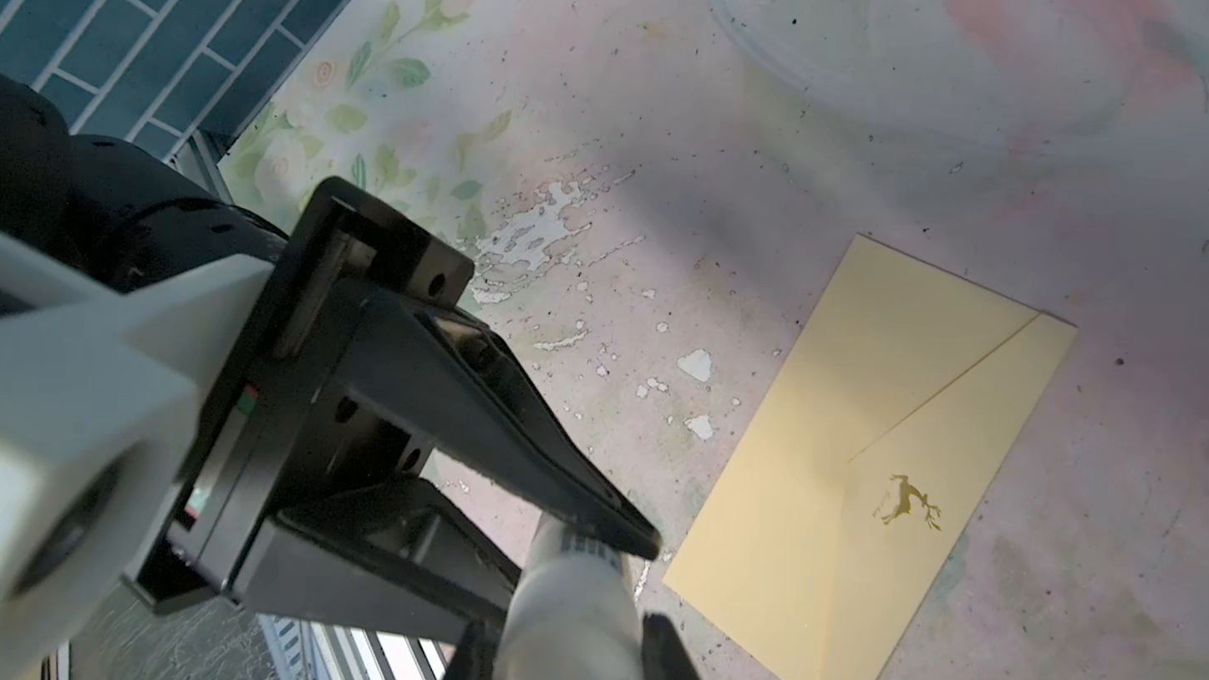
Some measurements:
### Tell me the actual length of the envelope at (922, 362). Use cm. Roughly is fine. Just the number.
22

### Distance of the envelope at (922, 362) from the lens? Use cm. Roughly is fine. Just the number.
30

